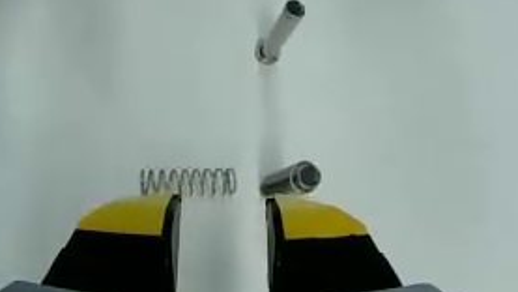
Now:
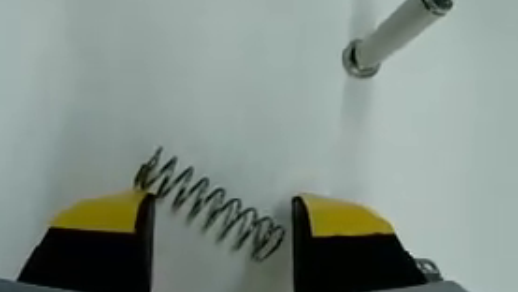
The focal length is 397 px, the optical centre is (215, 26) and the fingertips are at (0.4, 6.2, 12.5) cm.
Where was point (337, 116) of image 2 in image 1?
[256, 97]
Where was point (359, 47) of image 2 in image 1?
[264, 43]
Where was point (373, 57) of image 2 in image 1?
[273, 48]
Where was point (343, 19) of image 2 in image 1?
[252, 20]
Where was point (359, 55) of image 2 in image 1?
[265, 48]
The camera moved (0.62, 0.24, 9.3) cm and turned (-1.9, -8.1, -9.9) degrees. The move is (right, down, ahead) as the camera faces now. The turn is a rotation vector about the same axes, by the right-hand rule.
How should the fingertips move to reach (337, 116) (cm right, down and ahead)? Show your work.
Match in image 1: (256, 97)
Lens distortion: too large to triangulate
Depth ≈ 14.7 cm
Right of the camera ≈ 4.8 cm
Down from the camera ≈ 3.5 cm
Offset = (right, down, depth) - fingertips = (4.8, 3.5, 14.7) - (0.4, 6.2, 12.5) = (4.4, -2.7, 2.2) cm
Between the fingers? no
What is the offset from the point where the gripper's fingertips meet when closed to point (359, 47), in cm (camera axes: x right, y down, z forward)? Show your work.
Match in image 1: (264, 43)
Lens distortion: too large to triangulate
Depth ≈ 14.9 cm
Right of the camera ≈ 5.7 cm
Down from the camera ≈ 0.8 cm
Offset = (right, down, depth) - fingertips = (5.7, 0.8, 14.9) - (0.4, 6.2, 12.5) = (5.3, -5.4, 2.4) cm
Between the fingers? no
